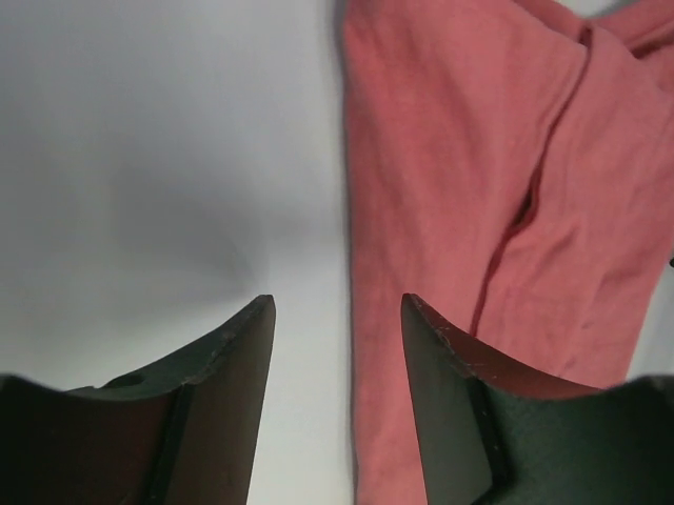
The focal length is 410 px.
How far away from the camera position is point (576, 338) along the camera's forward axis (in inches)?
9.53

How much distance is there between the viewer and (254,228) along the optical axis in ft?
0.475

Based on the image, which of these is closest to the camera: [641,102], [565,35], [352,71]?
[352,71]

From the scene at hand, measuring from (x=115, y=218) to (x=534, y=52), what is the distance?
0.161 metres

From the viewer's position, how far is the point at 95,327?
0.128 metres

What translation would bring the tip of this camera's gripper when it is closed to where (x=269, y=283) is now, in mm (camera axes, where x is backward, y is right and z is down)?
(-5, -25, -6)

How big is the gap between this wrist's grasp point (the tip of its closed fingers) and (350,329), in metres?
0.034

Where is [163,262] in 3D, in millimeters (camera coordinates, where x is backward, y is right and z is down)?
(-132, -57, 3)

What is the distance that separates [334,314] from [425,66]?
0.327 feet

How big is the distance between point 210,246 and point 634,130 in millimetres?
223

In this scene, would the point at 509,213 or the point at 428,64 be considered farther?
the point at 509,213

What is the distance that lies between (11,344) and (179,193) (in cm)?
6.5

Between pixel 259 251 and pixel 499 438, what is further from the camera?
pixel 259 251

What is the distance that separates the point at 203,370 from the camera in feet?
0.267

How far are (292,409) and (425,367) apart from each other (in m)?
0.086

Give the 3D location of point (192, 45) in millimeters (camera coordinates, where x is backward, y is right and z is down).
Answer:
(-116, -42, -58)

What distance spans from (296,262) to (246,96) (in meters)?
0.061

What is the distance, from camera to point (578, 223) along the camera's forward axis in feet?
0.672

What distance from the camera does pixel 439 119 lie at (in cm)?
14.9

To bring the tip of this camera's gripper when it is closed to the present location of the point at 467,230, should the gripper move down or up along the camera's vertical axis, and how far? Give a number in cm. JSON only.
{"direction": "up", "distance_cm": 2.6}

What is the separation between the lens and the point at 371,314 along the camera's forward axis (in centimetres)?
17.2

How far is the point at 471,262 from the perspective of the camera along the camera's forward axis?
0.179 meters

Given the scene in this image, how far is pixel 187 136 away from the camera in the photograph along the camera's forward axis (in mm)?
123

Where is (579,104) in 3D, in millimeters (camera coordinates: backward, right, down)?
(-184, 108, -66)

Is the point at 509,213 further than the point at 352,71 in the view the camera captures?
Yes

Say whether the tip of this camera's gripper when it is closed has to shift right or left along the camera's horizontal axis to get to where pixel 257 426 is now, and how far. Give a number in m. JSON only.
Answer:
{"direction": "left", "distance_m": 0.023}

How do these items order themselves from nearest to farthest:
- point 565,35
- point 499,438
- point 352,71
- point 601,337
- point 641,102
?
point 499,438, point 352,71, point 565,35, point 641,102, point 601,337
